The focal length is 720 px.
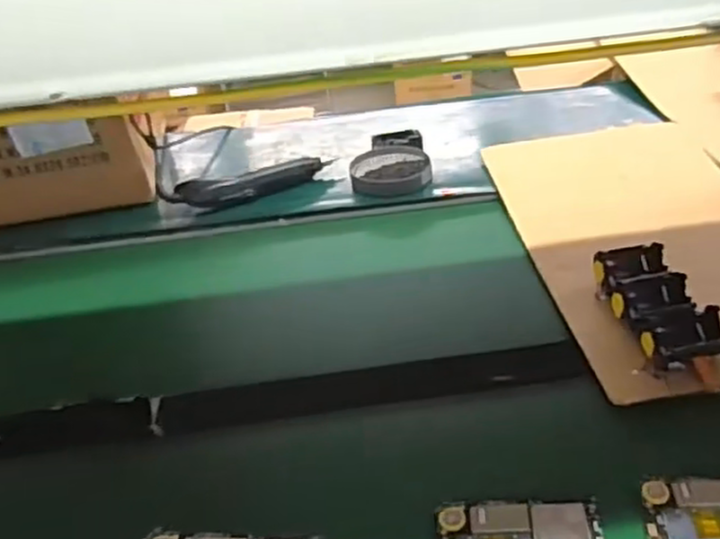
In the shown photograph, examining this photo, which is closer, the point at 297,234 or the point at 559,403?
the point at 559,403

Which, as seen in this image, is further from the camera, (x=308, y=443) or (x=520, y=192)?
(x=520, y=192)

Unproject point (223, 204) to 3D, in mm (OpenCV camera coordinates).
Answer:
(-187, -89, 1017)

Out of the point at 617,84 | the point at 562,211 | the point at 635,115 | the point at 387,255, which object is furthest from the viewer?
the point at 617,84

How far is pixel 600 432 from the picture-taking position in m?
0.631

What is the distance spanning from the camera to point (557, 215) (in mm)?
884

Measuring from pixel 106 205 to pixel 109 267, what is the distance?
10.2cm

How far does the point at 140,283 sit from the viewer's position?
3.469ft

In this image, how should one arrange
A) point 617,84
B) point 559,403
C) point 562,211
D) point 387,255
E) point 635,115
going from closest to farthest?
point 559,403 < point 562,211 < point 387,255 < point 635,115 < point 617,84

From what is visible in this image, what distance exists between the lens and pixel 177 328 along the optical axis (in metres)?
1.332

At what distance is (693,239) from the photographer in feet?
2.600

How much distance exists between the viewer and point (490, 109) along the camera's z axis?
1196 mm

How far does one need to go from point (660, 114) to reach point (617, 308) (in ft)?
1.696

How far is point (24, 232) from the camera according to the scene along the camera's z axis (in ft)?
3.293

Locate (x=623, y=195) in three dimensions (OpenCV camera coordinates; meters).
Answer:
(0.338, -0.095, 0.903)

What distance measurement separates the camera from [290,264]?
103.5 cm

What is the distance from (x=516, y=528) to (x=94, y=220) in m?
0.733

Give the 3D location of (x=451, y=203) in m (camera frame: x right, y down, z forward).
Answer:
(0.126, -0.090, 0.982)

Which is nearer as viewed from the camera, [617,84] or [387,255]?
[387,255]

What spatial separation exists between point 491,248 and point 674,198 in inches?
9.34

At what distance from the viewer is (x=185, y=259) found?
1.053 meters

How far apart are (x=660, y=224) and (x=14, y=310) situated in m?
0.858

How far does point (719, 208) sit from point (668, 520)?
44.7cm
